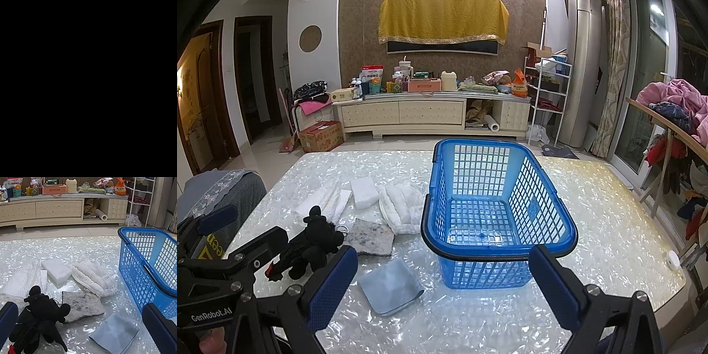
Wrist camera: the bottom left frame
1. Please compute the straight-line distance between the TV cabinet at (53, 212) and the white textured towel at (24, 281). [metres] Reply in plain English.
roughly 1.42 m
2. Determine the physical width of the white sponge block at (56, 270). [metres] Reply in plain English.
I'd estimate 0.06 m.
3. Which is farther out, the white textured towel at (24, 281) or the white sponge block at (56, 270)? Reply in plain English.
The white sponge block is the more distant one.
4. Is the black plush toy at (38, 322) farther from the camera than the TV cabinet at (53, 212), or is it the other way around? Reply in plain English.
The TV cabinet is farther.
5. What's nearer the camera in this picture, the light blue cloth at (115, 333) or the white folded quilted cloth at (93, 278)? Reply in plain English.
The light blue cloth is the nearer one.
